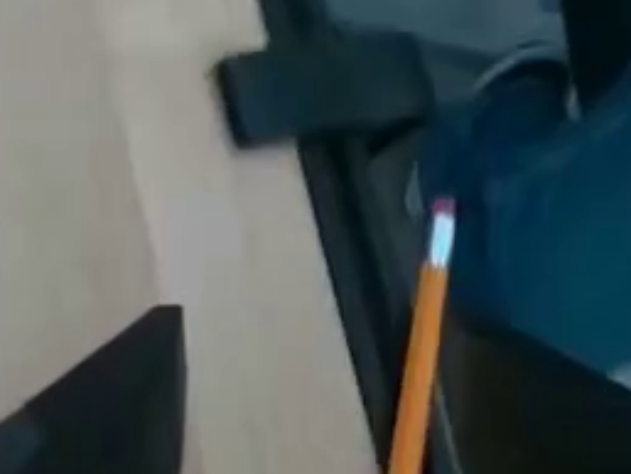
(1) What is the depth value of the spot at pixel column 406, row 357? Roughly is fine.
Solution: approximately 0.21 meters
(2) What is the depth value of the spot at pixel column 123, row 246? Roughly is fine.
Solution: approximately 0.19 meters
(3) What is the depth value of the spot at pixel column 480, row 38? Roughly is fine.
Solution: approximately 0.26 meters
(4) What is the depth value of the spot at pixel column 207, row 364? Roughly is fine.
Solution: approximately 0.20 meters
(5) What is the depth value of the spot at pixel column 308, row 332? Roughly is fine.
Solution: approximately 0.21 meters
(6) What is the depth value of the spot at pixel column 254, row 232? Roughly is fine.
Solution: approximately 0.21 meters
